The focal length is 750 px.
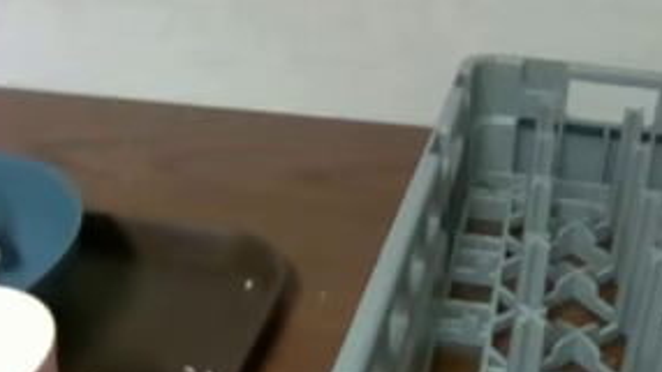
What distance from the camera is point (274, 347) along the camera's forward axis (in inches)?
15.54

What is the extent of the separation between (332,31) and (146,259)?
24.8 cm

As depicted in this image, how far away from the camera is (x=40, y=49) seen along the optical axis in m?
0.681

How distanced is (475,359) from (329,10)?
0.333 m

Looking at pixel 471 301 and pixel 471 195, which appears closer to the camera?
pixel 471 301

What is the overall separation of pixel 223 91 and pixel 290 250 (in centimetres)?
23.0

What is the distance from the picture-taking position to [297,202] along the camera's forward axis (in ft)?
1.727

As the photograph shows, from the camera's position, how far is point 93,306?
0.429 m

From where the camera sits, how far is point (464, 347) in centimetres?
38.0

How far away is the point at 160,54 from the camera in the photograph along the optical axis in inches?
25.85

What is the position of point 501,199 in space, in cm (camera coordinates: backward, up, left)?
(-49.0, -0.9, -11.4)

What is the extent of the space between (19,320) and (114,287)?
151 millimetres

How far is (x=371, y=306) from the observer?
26.0 cm

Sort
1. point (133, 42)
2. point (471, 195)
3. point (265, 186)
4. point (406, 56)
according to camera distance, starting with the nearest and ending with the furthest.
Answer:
point (471, 195) → point (265, 186) → point (406, 56) → point (133, 42)

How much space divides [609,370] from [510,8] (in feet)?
1.060

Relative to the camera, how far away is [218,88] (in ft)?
2.163

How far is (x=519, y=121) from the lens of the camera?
0.507 m

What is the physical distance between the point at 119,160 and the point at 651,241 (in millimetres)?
388

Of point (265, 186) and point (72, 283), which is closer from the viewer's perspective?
point (72, 283)

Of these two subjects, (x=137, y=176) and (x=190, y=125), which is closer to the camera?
(x=137, y=176)

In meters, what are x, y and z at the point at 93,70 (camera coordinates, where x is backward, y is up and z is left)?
(-0.678, 0.098, 0.193)

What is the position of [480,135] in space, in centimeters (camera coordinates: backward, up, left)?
(-51.0, 3.5, -10.4)

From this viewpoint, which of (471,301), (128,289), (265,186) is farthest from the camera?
(265,186)
